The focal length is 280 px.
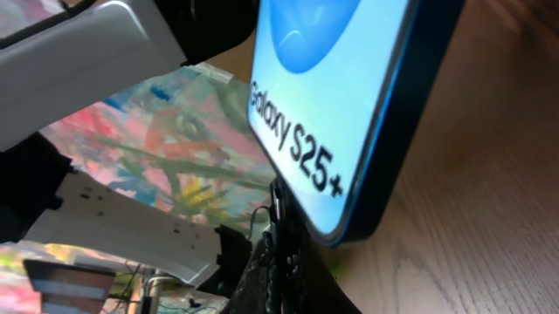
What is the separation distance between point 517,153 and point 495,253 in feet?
0.295

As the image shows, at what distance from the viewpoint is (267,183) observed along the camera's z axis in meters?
1.232

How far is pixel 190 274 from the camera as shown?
343 millimetres

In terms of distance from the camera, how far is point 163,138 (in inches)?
39.04

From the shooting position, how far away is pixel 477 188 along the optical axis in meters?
0.269

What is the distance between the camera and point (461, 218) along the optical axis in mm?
274

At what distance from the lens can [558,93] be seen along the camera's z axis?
0.775 ft

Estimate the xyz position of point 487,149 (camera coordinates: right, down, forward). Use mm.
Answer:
(203, -6, 270)

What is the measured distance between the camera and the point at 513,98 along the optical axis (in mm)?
264

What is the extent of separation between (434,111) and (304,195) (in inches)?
13.05

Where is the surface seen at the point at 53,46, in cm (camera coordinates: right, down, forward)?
(-14.3, -7.0, 17.9)

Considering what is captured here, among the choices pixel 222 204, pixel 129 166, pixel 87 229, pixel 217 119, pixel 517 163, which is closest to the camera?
pixel 517 163

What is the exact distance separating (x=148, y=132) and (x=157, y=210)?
714mm

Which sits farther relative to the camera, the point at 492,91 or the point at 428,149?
the point at 428,149

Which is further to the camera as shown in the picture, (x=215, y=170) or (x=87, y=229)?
(x=215, y=170)

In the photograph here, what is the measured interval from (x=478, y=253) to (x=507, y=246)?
0.080 feet

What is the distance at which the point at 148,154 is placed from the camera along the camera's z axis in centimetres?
105.0

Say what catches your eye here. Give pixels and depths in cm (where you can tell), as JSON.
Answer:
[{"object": "phone", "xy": [350, 96], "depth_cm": 4.6}, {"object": "thin black charger", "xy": [277, 214]}]
